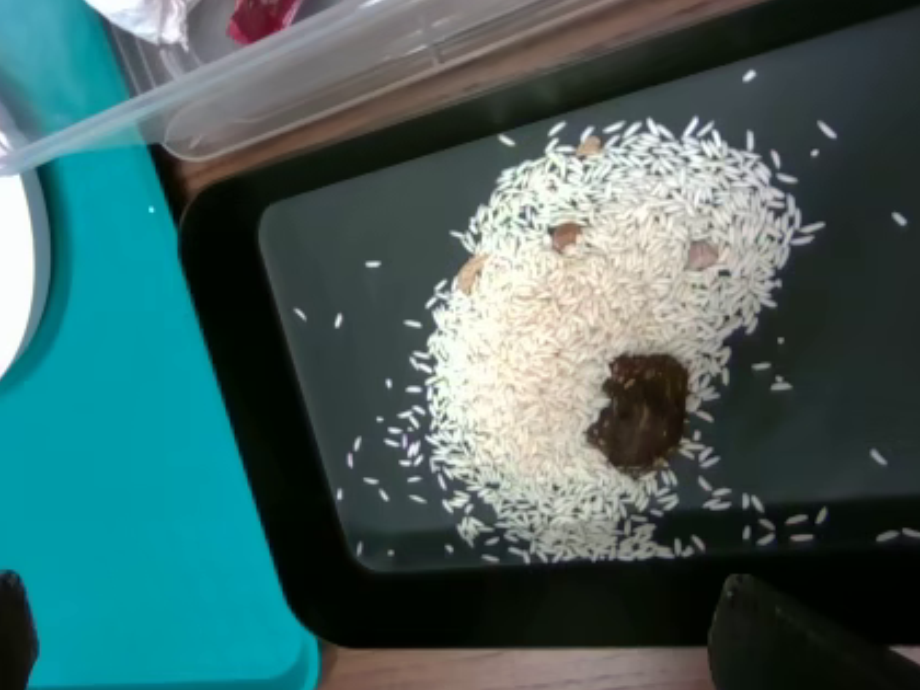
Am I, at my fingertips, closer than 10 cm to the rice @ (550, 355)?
no

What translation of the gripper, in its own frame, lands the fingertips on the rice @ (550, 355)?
right: 6.6 cm, then down: 3.9 cm, then forward: 16.6 cm

